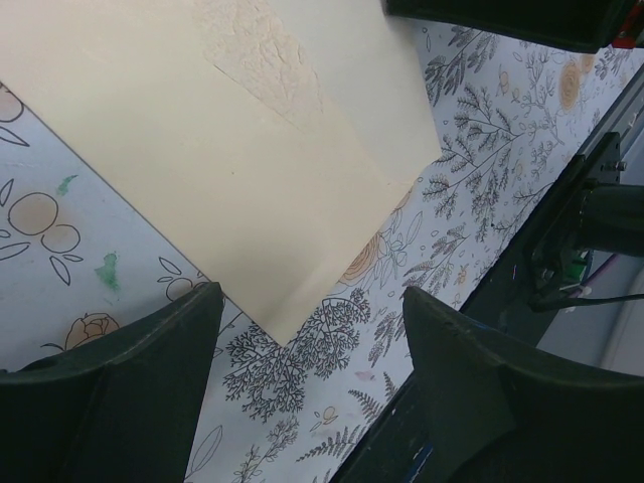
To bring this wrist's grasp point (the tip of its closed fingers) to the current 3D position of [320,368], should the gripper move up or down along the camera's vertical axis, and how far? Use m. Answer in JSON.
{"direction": "down", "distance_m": 0.044}

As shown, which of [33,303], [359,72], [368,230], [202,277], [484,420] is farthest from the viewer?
[368,230]

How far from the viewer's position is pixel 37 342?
11.8 centimetres

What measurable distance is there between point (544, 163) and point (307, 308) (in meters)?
0.250

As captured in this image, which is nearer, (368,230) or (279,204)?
(279,204)

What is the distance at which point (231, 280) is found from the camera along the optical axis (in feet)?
0.512

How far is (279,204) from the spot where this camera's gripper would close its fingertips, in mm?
39

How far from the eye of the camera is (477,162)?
9.93 inches

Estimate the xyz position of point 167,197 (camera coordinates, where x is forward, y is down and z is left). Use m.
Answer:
(0.134, -0.016, 0.050)

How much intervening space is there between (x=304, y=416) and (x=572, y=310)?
0.362m

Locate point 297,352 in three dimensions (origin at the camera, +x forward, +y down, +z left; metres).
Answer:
(0.185, 0.050, 0.008)

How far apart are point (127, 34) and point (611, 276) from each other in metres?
0.574

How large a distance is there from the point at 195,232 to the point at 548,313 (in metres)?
0.370

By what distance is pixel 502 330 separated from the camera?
32.4 cm

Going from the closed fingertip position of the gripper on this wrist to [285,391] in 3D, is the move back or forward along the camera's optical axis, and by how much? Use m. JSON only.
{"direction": "forward", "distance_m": 0.035}

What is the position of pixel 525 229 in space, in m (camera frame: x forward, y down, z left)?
(0.317, -0.012, -0.171)

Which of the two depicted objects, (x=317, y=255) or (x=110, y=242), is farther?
(x=317, y=255)

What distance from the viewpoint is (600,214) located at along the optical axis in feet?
1.119

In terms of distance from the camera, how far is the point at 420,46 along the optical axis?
199 millimetres

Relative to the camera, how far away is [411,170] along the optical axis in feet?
0.696

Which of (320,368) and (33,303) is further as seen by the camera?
(320,368)

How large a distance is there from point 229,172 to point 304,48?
0.193 ft

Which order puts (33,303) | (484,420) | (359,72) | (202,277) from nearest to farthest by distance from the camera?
(484,420)
(33,303)
(202,277)
(359,72)

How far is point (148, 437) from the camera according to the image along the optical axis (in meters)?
0.085

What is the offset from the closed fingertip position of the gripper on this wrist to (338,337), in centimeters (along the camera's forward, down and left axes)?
(5.1, 2.9, -1.4)

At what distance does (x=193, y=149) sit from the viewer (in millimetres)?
137

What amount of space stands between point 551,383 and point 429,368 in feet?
0.195
